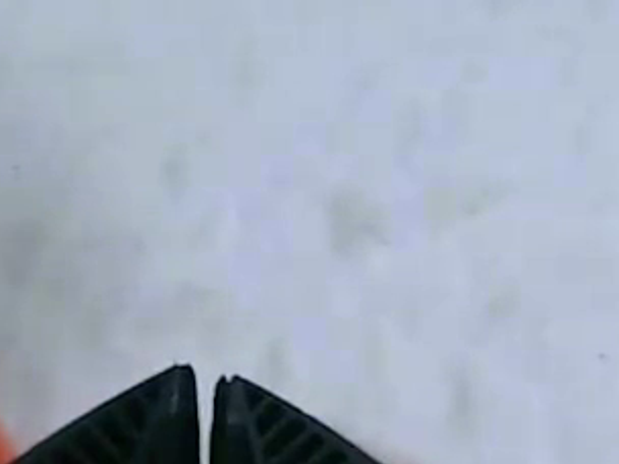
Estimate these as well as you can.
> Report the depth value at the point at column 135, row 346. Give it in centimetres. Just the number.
17.5
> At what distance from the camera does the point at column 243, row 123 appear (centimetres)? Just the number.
18.7
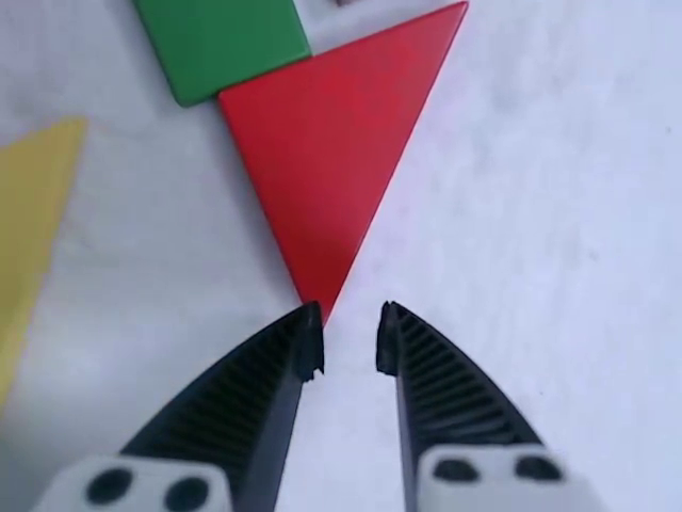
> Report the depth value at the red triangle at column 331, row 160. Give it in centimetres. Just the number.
12.5
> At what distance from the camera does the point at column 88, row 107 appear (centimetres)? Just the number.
12.0
